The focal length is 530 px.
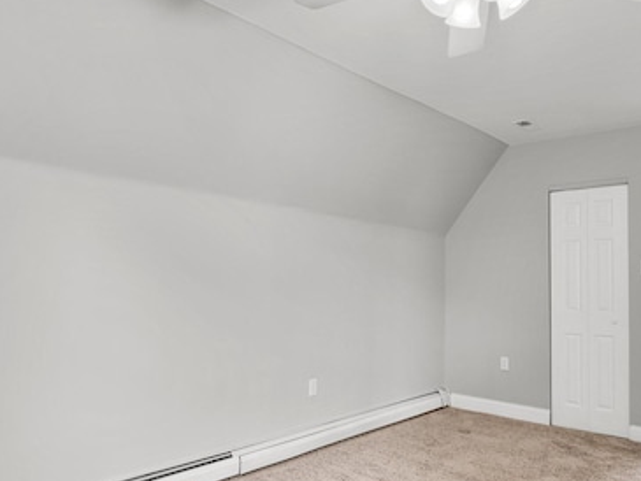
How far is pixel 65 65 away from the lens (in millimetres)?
2449

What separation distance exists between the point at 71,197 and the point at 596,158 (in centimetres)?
387

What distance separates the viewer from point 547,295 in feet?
14.9

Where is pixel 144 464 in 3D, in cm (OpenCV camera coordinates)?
(-98, 126, 292)

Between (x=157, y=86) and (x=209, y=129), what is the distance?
0.40m

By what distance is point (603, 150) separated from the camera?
14.2 ft

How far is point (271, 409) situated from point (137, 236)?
1508 millimetres

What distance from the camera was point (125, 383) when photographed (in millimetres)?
2879

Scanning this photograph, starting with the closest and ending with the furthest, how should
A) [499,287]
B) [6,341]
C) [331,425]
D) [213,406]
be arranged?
[6,341], [213,406], [331,425], [499,287]

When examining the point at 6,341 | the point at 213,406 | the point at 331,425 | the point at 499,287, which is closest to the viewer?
the point at 6,341

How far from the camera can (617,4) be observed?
95.6 inches

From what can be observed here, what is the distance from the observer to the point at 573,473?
327cm

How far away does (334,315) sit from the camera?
4.15 m

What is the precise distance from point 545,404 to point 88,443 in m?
3.62

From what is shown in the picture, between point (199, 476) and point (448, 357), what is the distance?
2901 millimetres

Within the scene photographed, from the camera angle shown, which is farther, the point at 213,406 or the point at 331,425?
the point at 331,425

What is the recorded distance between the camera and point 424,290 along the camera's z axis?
5.01 metres

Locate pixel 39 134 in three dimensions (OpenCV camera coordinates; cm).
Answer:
(-129, -48, 257)

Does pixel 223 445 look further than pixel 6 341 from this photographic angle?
Yes

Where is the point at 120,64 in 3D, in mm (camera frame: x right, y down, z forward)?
(-906, -791, 2564)

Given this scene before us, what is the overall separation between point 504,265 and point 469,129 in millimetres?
1314

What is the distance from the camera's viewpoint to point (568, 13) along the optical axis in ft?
8.27

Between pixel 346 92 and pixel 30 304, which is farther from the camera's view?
pixel 346 92
